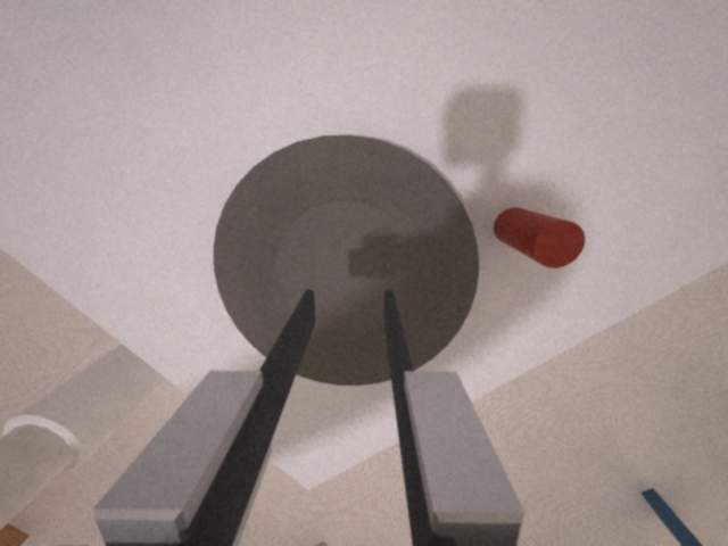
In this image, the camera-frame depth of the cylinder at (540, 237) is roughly 6.6 in.
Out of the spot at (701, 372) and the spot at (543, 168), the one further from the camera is the spot at (701, 372).
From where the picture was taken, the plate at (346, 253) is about 9.4 in away.
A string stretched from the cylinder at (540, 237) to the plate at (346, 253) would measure 5.5 in.
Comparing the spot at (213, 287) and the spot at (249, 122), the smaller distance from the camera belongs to the spot at (249, 122).
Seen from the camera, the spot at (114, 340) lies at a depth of 46.1 in.
